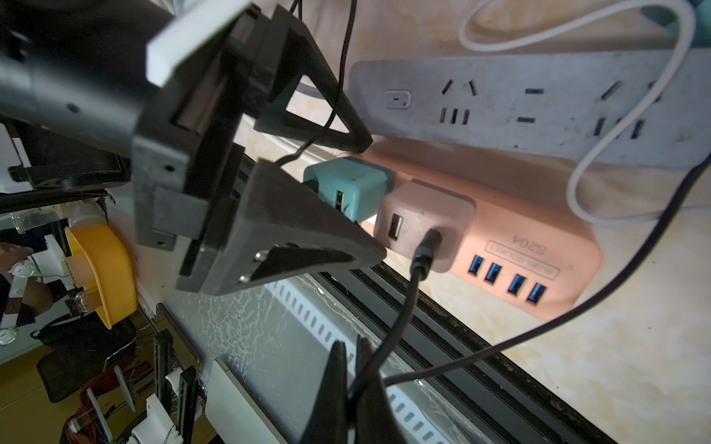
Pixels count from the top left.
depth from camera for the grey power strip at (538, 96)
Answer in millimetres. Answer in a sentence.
Measured from the camera, the grey power strip at (538, 96) is 125mm away.
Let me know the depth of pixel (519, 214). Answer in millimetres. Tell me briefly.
The distance between the lens and pixel (519, 214) is 137mm.
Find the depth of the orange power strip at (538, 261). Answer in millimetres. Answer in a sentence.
As far as I can tell, the orange power strip at (538, 261) is 138mm from the camera.
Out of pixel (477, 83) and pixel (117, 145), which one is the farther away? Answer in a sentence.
Of pixel (477, 83) and pixel (117, 145), the camera is farther from pixel (477, 83).
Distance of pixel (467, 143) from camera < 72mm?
Nope.
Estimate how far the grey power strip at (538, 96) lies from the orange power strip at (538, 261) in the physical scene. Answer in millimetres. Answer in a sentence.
The real-world distance between the orange power strip at (538, 261) and the grey power strip at (538, 96) is approximately 82mm.
